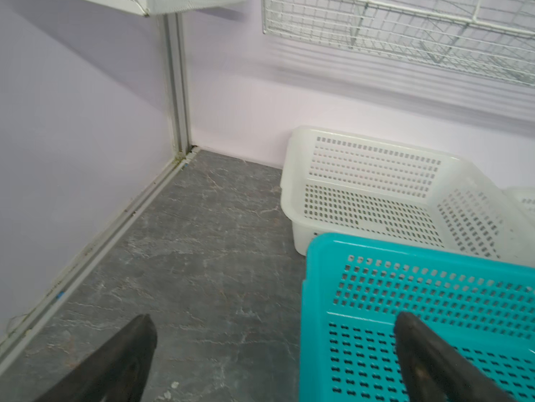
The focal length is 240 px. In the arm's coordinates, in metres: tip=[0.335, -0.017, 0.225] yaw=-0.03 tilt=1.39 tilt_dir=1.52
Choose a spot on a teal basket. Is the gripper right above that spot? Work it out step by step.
Teal basket: at (525, 321)
Where the gripper would land: below the picture
Offset right in the picture: about 0.326 m
Offset up in the picture: about 0.094 m
Picture right, in the arm's axes = (cos(yaw), sin(yaw)) = (cos(-0.03), sin(-0.03)) = (1.000, -0.030)
Picture up, in the arm's axes = (-sin(yaw), cos(yaw)) = (0.030, 1.000)
Move = offset right * picture right + offset up * picture up = 0.326 * (1.000, -0.030) + 0.094 * (0.030, 1.000) = (0.329, 0.084) m
Goal = tip + move = (0.335, -0.017) + (0.329, 0.084) = (0.664, 0.067) m
Distance to move = sqrt(0.329^2 + 0.084^2) = 0.340 m
Lined up (within 0.02 m)? 0.340 >= 0.02, so no
